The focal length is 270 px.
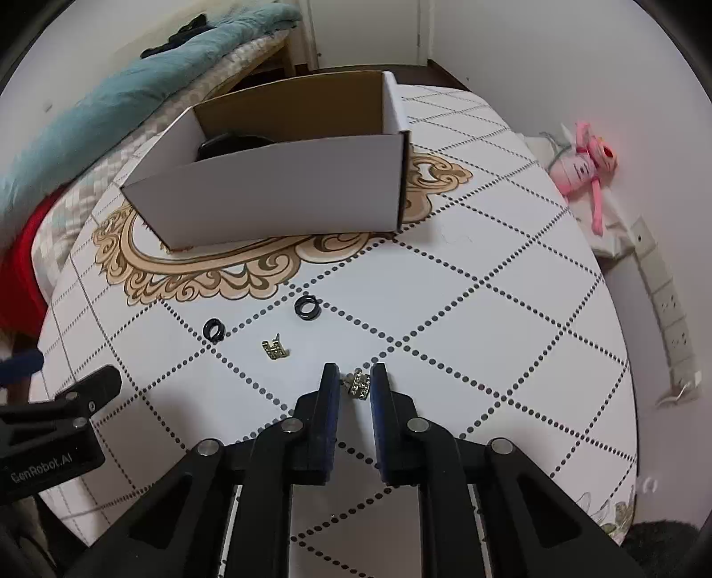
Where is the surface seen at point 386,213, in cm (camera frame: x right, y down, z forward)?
(1.9, -5.2, 15.5)

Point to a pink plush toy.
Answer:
(583, 165)

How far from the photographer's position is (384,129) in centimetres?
19.6

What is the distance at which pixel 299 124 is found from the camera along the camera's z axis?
203 millimetres

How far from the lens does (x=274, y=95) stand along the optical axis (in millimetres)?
175

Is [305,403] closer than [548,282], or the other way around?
[305,403]

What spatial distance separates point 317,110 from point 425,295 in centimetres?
18.0

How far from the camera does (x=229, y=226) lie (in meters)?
0.163

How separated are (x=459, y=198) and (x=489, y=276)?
0.069 metres

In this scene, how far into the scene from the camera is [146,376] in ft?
0.444

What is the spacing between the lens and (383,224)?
16.3 centimetres

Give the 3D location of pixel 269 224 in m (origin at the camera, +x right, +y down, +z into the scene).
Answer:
(-0.053, -0.049, 0.163)

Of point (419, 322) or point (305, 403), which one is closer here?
point (305, 403)

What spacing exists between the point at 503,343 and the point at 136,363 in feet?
0.753

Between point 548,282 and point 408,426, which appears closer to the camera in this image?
point 408,426

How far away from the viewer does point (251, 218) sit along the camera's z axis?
0.157m

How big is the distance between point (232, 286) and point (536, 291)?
0.190m

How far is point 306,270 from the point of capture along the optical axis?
161mm

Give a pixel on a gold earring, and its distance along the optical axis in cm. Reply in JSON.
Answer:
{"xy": [275, 348], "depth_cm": 14.0}

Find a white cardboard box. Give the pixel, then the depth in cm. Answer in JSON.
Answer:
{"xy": [285, 187], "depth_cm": 13.6}
